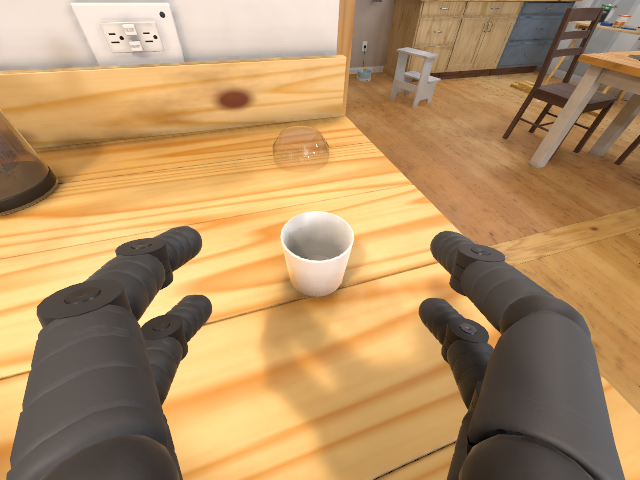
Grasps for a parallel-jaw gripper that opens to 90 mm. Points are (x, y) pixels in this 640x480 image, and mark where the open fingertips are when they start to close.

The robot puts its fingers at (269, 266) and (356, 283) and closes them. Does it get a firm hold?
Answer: Yes

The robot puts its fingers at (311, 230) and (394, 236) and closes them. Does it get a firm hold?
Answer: No

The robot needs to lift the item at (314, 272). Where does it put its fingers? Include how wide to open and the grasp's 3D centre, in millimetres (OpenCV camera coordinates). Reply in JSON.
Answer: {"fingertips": [[270, 257], [362, 260]], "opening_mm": 82, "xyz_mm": [-3, 17, 243]}

